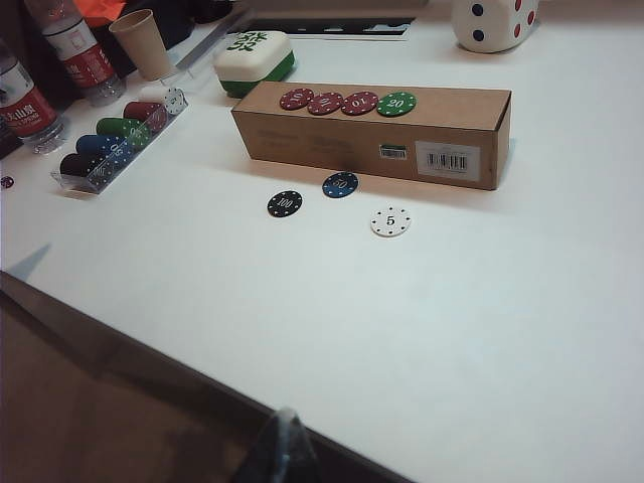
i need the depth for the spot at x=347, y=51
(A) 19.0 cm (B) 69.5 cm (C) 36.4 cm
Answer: B
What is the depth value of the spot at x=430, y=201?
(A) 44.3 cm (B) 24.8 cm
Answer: A
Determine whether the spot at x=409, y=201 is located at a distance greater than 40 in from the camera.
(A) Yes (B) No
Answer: B
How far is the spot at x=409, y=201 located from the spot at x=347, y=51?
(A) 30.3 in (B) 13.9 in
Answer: B
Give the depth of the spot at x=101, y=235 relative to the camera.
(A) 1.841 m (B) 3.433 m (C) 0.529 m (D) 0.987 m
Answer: C
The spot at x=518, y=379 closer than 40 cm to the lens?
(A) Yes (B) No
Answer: A
